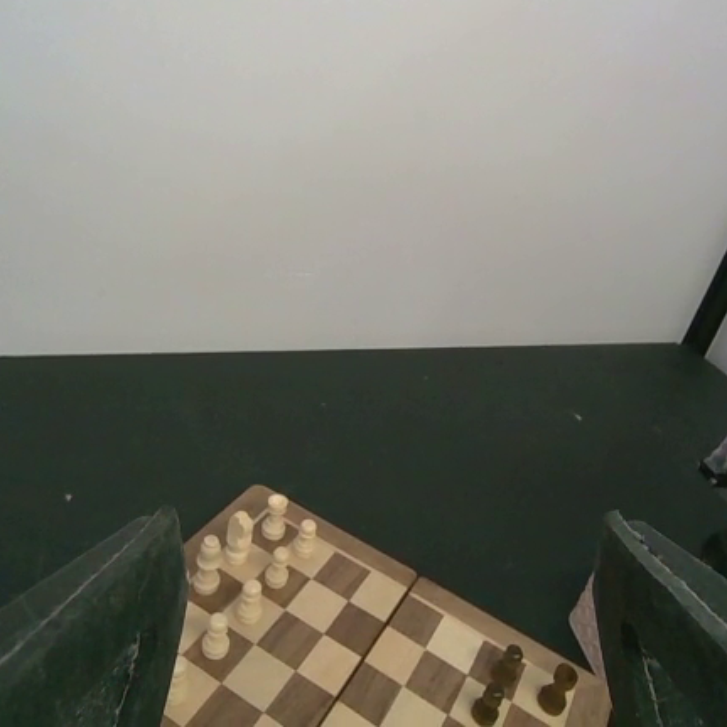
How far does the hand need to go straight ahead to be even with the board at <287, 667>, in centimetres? ~19.0 cm
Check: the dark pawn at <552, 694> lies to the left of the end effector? no
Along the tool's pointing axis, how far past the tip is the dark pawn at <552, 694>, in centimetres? ~19.0 cm
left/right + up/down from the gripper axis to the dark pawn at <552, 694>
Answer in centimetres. right: 9.5 cm, down: 29.8 cm
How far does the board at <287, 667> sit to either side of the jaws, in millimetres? left: 63 mm
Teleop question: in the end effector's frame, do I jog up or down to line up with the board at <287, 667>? down
